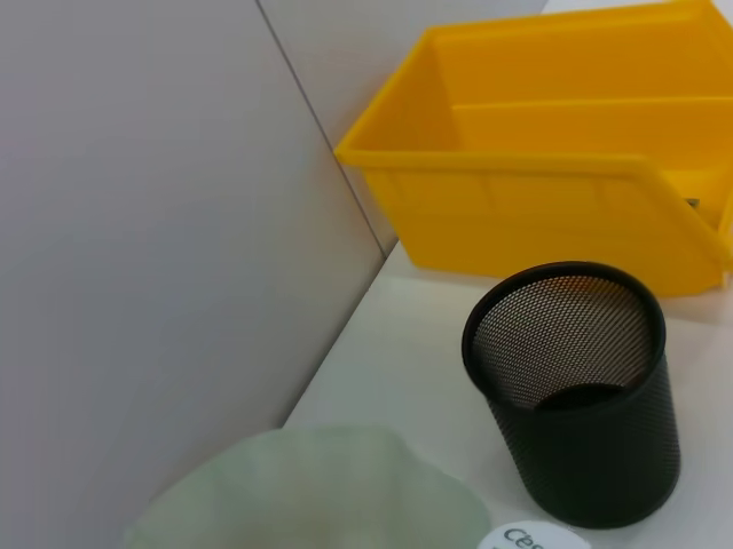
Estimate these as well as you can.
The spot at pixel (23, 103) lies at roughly 30.1 cm from the camera.
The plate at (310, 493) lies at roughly 36.2 cm from the camera.
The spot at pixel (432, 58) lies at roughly 49.6 cm from the camera.
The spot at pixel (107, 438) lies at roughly 35.4 cm from the camera.
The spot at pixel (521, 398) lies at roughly 37.0 cm from the camera.
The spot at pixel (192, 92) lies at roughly 37.2 cm from the camera.
